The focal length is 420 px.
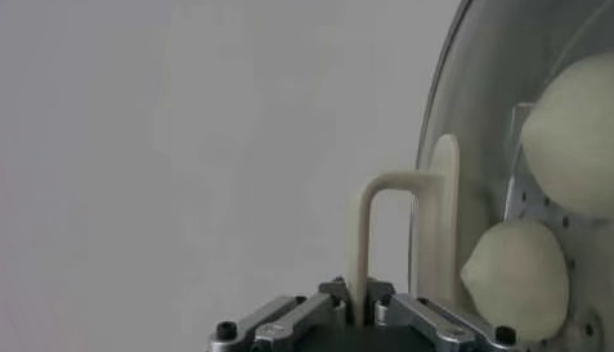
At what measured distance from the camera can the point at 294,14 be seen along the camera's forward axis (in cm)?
52.6

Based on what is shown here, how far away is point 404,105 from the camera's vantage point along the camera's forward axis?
0.525 meters

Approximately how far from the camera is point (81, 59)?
1.721 ft

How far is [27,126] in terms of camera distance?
53.2 cm

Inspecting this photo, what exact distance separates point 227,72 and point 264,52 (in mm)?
52

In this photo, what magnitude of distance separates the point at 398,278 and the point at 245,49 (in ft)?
1.121

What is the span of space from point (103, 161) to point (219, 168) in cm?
14.3

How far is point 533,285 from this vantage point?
0.850 feet

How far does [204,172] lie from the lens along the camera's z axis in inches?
21.43

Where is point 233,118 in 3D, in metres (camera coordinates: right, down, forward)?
(-0.091, -0.071, 0.540)

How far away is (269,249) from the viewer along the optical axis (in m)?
0.536

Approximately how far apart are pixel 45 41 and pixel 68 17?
0.131ft

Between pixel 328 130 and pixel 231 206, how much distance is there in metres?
0.156

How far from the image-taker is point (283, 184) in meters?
0.539

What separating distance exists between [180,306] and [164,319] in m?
0.026

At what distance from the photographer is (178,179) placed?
0.546 m

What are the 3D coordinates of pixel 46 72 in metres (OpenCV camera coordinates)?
(-0.308, -0.123, 0.525)

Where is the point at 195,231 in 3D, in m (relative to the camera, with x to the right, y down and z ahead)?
(-0.140, 0.070, 0.542)
